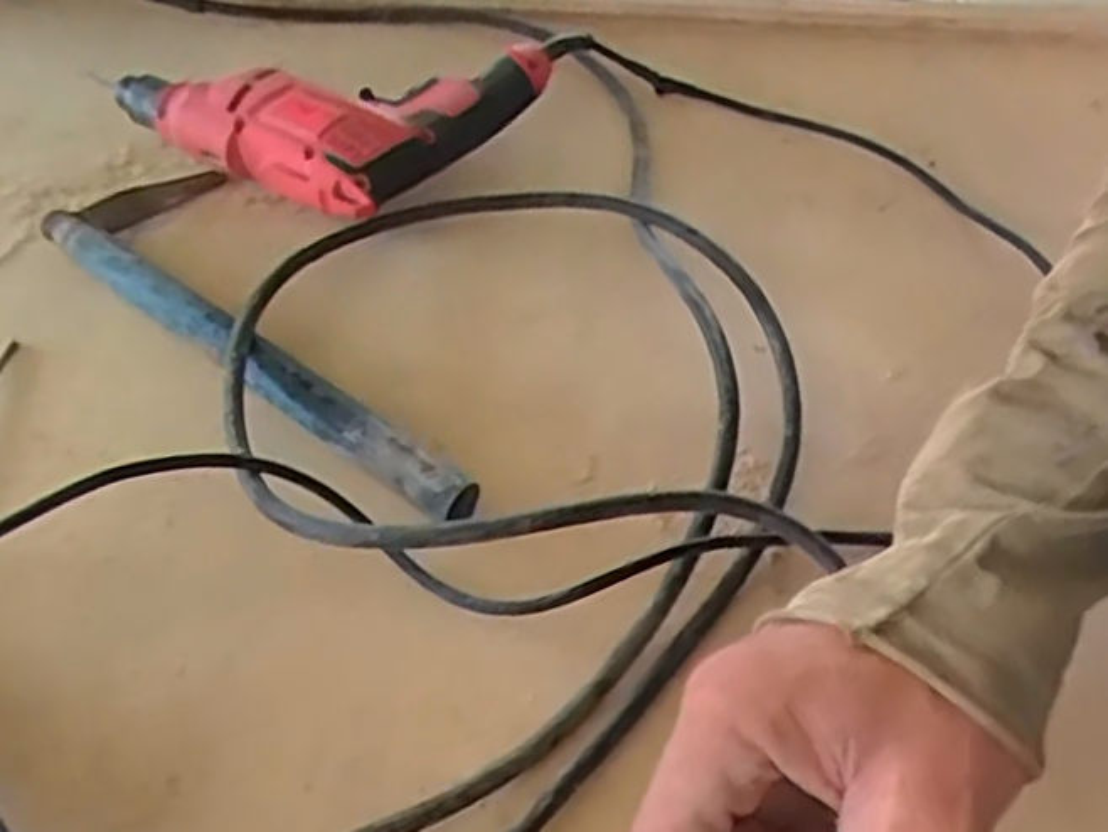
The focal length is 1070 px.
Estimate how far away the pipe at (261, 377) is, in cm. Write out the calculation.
Edge pixels: (45, 218), (472, 512)
Physical size ≈ 26.8 cm
Apparent size = √((472 − 45)² + (512 − 218)²) = 518 px
Distance = focal length × physical size ÷ apparent size = 1070 × 26.8 ÷ 518 = 55.4 cm
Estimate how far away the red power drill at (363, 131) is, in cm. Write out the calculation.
Edge pixels: (118, 104), (552, 67)
Physical size ≈ 27.9 cm
Apparent size = √((552 − 118)² + (104 − 67)²) = 436 px
Distance = focal length × physical size ÷ apparent size = 1070 × 27.9 ÷ 436 = 68.5 cm
